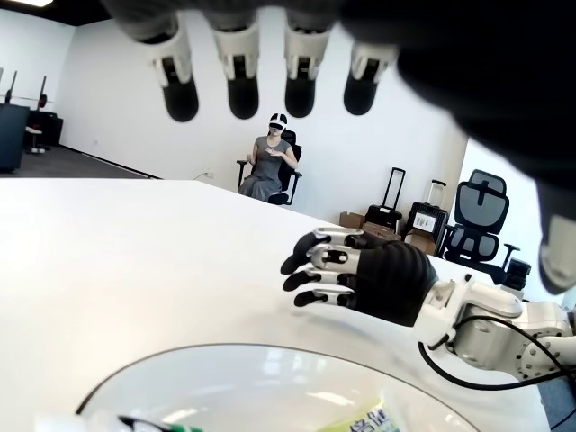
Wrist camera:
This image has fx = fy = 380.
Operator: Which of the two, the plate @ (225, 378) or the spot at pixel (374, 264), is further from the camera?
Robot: spot at pixel (374, 264)
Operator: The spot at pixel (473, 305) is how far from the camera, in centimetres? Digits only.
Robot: 24.3
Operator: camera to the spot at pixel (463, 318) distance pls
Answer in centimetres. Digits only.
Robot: 24.1
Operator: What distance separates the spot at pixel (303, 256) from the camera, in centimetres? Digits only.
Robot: 32.4
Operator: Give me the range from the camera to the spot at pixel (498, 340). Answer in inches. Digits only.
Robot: 8.9
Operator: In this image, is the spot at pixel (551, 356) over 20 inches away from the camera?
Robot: no
